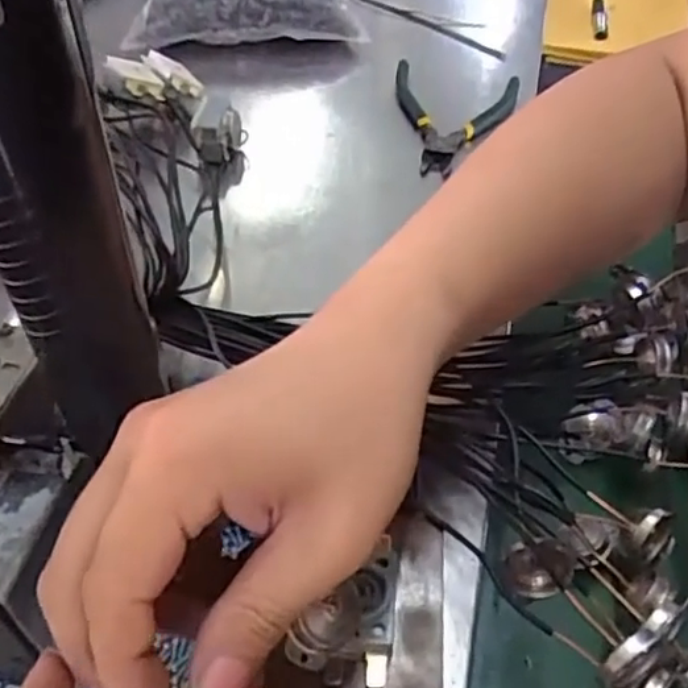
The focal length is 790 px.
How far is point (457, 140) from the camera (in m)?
0.55
